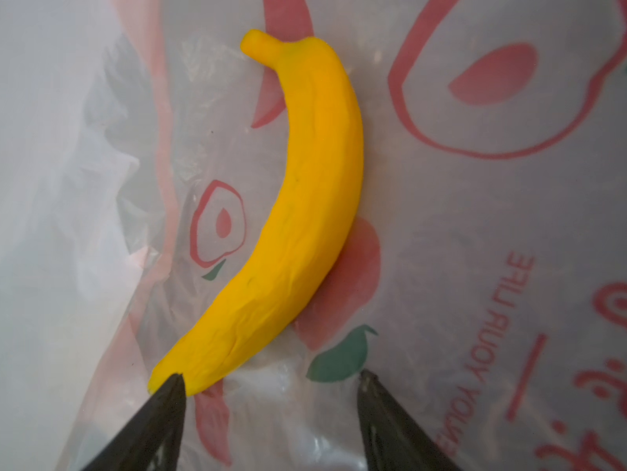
Tell me the distance from the viewpoint to the point at x=533, y=417. Answer in a sentence.
In this image, the depth of the point at x=533, y=417 is roughly 0.092 m.
Is it the case that the point at x=526, y=382 is closer to the camera than the point at x=53, y=30? Write 1 for yes and 0 for no.
1
I need the actual distance from the point at x=241, y=19 to the point at x=450, y=415, not the on-screen one. Answer in a sentence.
In the real scene, the point at x=241, y=19 and the point at x=450, y=415 are separated by 0.206 m, point to point.
The point at x=28, y=147 or the point at x=252, y=53: which one is nearer the camera? Answer in a sentence.
Between the point at x=28, y=147 and the point at x=252, y=53, the one closer to the camera is the point at x=252, y=53.
The point at x=533, y=417 from the point at x=252, y=53, distance? Answer in a sentence.
The segment joining the point at x=533, y=417 and the point at x=252, y=53 has a length of 0.171 m.
In this picture, how far from the camera is the point at x=450, y=415? Answer in a sentence.
In camera coordinates, the point at x=450, y=415 has a depth of 0.100 m.
What distance is the point at x=241, y=19 from the camera at? Answer in a sentence.
The range from the camera to the point at x=241, y=19 is 0.151 m.
